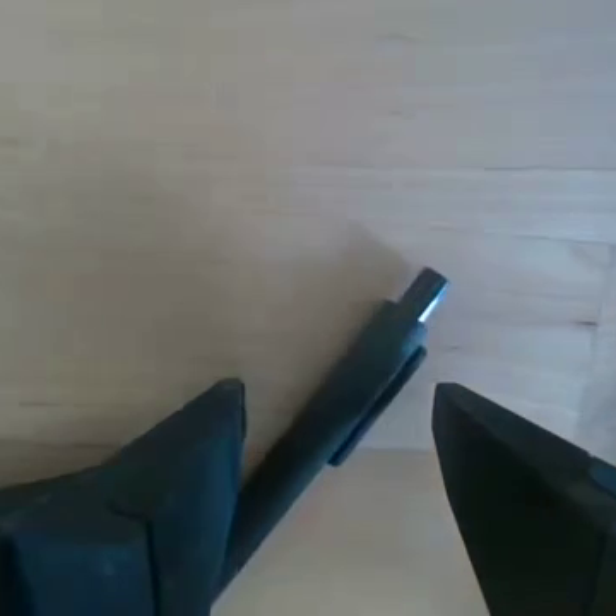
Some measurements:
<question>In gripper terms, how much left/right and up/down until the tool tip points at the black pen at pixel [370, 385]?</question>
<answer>right: 2 mm, then up: 10 mm</answer>
